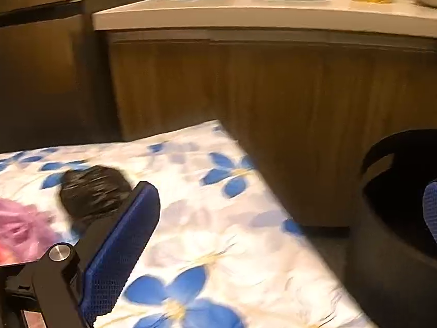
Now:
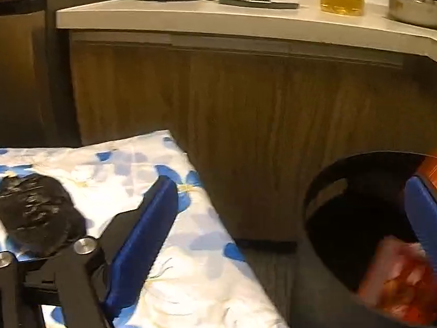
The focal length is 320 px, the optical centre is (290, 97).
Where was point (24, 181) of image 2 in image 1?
[87, 173]
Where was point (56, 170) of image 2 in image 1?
[112, 163]
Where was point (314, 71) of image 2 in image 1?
[350, 59]
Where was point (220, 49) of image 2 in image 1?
[259, 42]
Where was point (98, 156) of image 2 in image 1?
[150, 148]
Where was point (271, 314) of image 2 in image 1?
[331, 281]
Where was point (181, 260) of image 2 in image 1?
[243, 237]
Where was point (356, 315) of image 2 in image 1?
[413, 269]
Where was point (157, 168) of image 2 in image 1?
[211, 155]
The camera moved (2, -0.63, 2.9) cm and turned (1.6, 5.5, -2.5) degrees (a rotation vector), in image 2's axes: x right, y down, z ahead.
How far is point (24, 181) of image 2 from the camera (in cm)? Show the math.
Same point in image 1: (87, 173)
Lens distortion: too large to triangulate
Estimated depth ~ 21.7 cm
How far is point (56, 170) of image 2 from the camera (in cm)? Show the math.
Same point in image 1: (112, 163)
Lens distortion: too large to triangulate
Estimated depth ~ 33.6 cm
